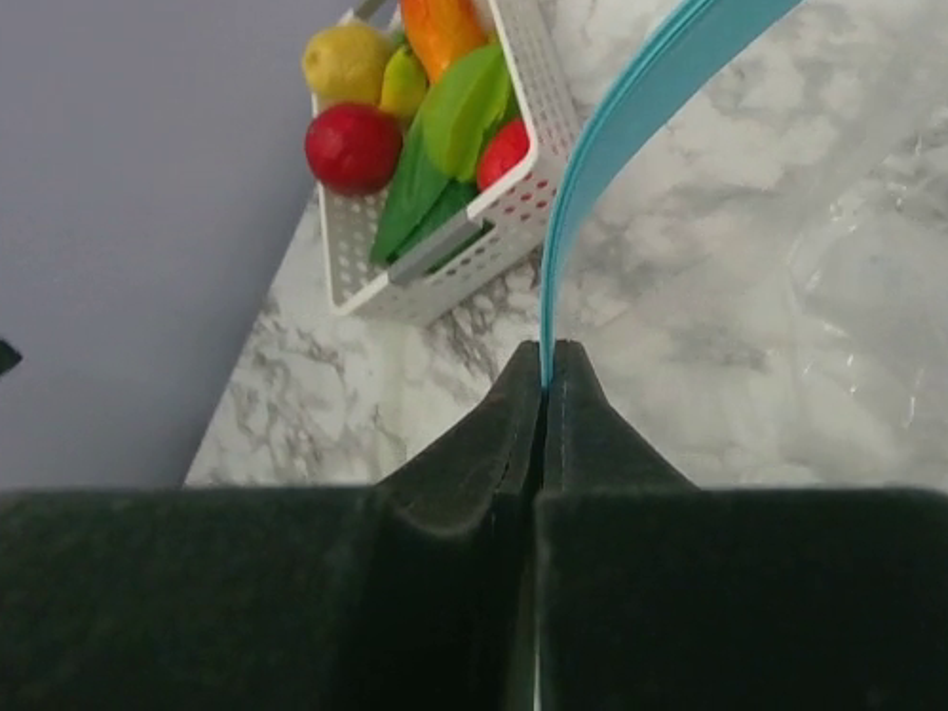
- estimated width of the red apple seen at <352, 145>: 0.068 metres
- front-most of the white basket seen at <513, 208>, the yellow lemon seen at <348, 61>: The white basket
